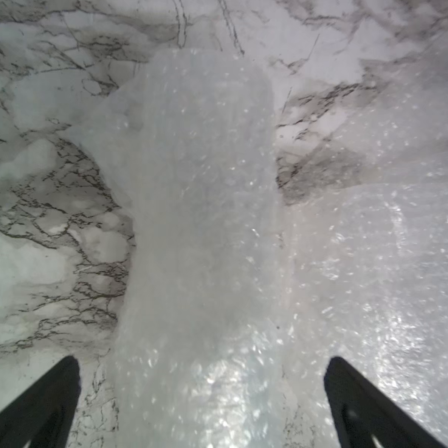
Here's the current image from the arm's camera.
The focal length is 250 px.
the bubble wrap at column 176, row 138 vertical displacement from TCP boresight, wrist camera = up by 69mm
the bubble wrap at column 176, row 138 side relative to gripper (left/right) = left
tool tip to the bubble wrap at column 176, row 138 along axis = 60mm
